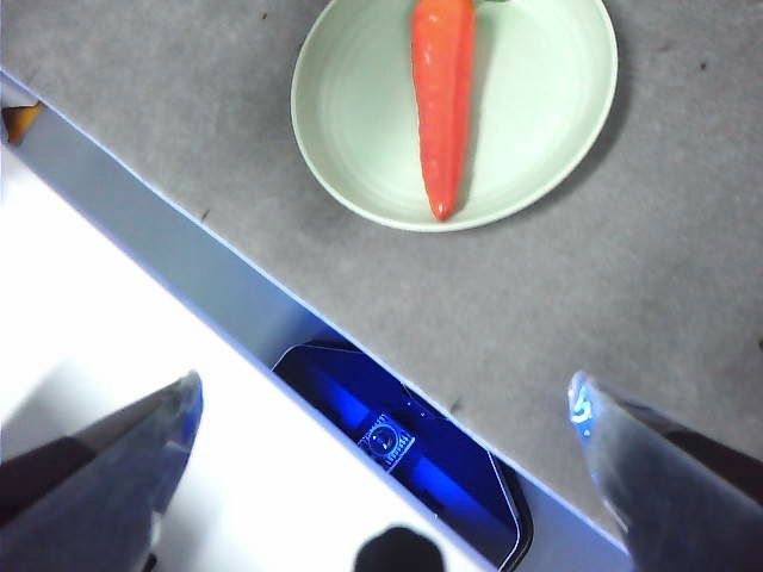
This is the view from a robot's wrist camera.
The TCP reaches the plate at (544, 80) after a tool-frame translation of 10 centimetres to the right, 7 centimetres up and 24 centimetres forward.
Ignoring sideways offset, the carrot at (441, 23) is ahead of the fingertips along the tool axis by 25 centimetres.
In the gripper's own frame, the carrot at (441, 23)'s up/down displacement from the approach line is 10 centimetres up.
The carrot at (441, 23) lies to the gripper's right.
